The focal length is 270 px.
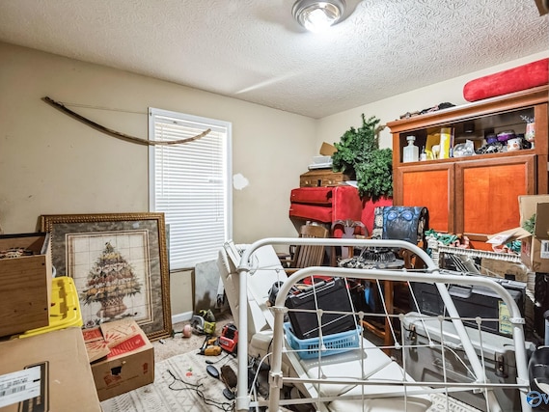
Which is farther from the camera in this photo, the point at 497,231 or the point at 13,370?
the point at 497,231

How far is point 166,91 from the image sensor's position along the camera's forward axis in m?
2.79

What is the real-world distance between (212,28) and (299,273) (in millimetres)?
1811

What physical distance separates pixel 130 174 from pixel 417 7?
262 centimetres

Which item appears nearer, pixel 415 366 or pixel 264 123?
pixel 415 366

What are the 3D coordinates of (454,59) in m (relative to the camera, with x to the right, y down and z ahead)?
(1.51, -1.22, 2.26)

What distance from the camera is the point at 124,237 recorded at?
100 inches

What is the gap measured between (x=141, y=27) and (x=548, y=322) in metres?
3.01

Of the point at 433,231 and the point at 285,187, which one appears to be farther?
the point at 285,187

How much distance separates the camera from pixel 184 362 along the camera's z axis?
223cm

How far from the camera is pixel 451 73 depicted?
2.52 meters

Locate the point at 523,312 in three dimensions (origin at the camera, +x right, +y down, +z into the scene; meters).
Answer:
(1.52, 0.65, 1.66)

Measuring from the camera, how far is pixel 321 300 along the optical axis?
1.55 meters

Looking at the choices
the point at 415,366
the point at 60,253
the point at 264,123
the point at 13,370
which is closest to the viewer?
the point at 13,370

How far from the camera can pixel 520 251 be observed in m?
1.72

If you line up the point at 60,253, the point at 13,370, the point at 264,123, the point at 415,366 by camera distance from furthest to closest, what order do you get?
the point at 264,123 > the point at 60,253 > the point at 415,366 > the point at 13,370

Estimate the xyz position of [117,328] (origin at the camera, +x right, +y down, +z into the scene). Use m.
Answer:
(-1.23, 0.96, 2.13)

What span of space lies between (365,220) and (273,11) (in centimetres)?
224

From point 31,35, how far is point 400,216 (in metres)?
3.23

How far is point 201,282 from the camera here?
2.99 meters

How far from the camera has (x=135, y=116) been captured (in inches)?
104

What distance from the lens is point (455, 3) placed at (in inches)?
63.3

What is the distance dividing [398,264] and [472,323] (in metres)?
0.60
